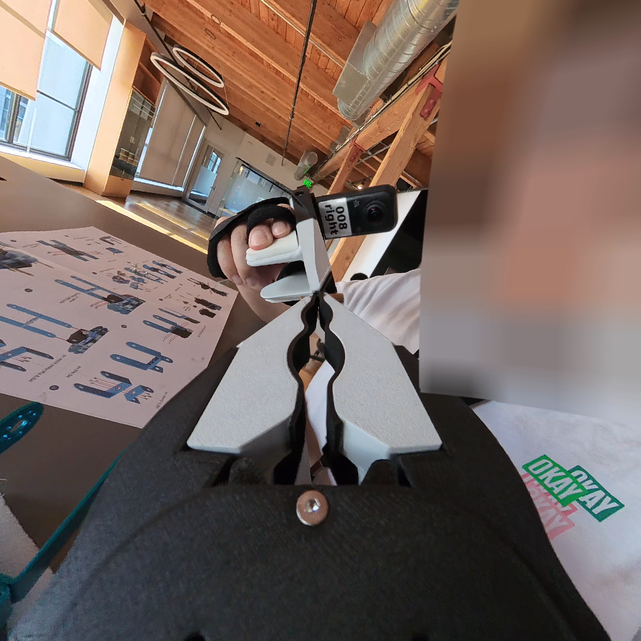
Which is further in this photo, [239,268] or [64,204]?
[64,204]

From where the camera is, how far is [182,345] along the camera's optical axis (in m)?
0.320

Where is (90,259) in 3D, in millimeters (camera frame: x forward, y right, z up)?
(391, -335, 89)

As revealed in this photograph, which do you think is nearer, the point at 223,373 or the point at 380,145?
the point at 223,373

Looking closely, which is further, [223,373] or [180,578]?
[223,373]

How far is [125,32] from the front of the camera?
14.241 ft

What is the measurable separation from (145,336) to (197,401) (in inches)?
10.64

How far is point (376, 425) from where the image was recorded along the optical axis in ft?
0.226

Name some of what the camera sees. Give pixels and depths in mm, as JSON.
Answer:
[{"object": "teal perforated strip", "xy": [20, 421], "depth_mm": 140}, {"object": "printed assembly sheet", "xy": [104, 312], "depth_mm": 291}]

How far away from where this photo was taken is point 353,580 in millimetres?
42

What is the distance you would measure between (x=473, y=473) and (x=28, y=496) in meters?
0.216

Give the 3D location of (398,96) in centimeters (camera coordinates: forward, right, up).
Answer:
(288.0, 83.1, 239.4)

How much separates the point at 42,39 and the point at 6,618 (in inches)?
233.97

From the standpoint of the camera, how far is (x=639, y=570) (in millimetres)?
166

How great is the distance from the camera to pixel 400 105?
278.6 centimetres

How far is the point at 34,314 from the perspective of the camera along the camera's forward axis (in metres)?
0.245

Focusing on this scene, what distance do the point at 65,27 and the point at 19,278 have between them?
19.579 ft

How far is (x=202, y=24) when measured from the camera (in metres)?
4.261
